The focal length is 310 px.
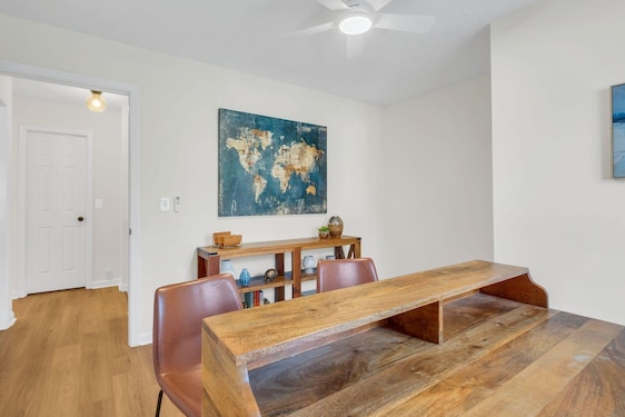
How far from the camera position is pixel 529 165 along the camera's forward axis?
2008 mm

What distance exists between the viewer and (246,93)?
10.0 ft

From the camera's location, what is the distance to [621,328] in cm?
123

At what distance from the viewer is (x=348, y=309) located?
3.22 ft

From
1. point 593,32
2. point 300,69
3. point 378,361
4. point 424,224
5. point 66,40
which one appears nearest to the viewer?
point 378,361

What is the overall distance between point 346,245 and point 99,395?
2422 mm

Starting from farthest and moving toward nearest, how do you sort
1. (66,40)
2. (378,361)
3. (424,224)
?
(424,224) > (66,40) > (378,361)

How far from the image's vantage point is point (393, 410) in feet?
2.55

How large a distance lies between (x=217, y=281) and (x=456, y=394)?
1032 millimetres

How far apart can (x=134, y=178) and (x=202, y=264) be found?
0.91m

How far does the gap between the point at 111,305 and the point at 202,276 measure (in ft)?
5.40

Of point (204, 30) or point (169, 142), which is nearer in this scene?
point (204, 30)

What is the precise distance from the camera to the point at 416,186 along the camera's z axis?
3.77 metres

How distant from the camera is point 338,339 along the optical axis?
116 cm

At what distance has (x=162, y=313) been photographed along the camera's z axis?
1.28 meters

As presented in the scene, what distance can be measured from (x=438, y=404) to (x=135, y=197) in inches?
101

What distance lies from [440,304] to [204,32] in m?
2.40

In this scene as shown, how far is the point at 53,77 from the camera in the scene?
2.25 metres

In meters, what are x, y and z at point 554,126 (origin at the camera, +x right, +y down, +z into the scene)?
(1.49, -0.51, 1.90)

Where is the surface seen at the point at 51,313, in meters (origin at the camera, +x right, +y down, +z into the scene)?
(-2.72, 1.08, 3.32)

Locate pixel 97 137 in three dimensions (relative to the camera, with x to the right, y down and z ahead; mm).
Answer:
(-2935, -978, 4259)

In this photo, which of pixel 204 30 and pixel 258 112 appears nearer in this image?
pixel 204 30

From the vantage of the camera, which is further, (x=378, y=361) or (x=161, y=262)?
(x=161, y=262)
